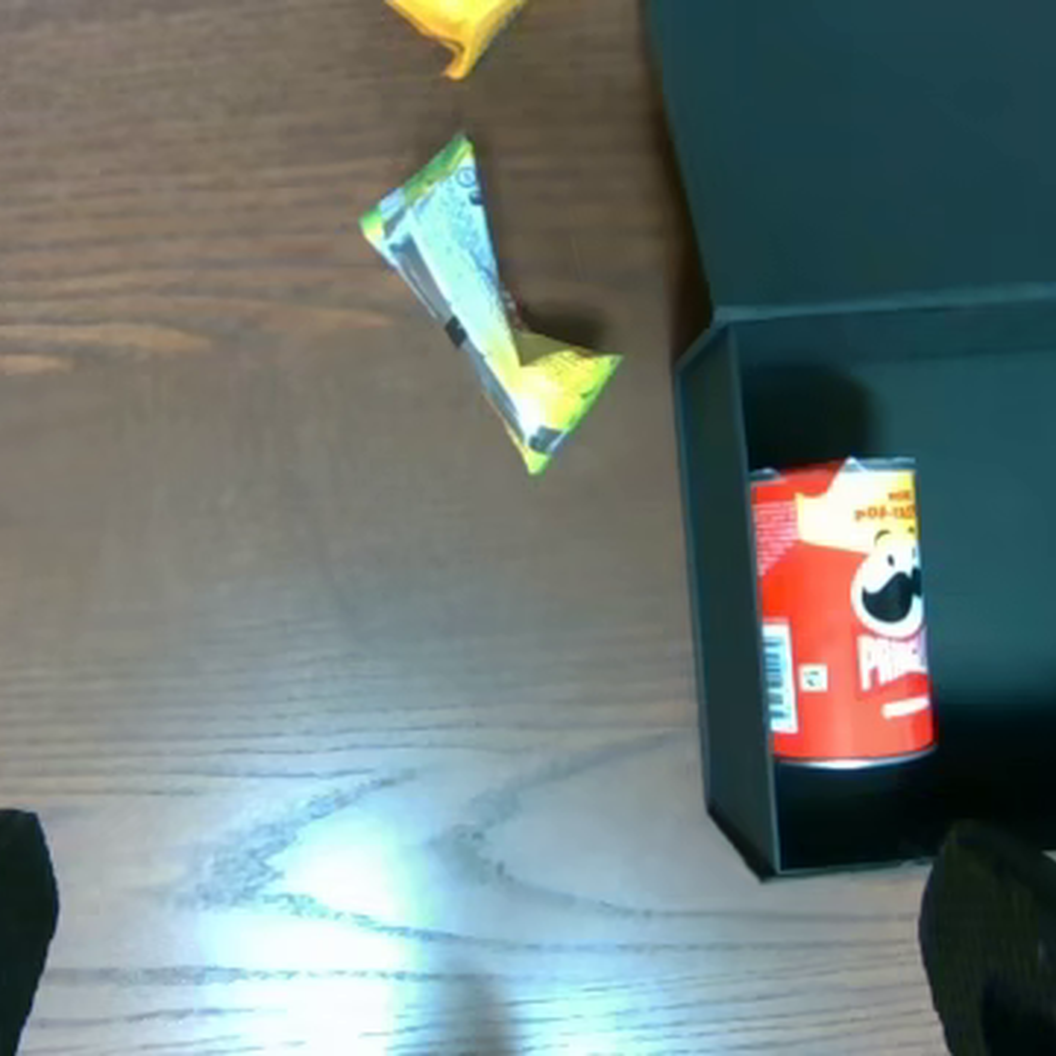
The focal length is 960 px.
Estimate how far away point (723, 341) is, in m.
0.312
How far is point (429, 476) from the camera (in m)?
0.388
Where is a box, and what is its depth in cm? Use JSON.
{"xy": [1013, 253], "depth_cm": 30.6}
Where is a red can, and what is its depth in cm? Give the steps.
Pixel: (837, 511)
Edge pixels: (831, 466), (854, 767)
Span in pixels = √((854 − 831)² + (767 − 466)²) = 302 px
Real span ≈ 10.0 cm
Distance = focal length × real span ÷ span in pixels = 960 × 10.0 ÷ 302 = 31.8 cm
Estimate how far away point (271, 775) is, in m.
0.386
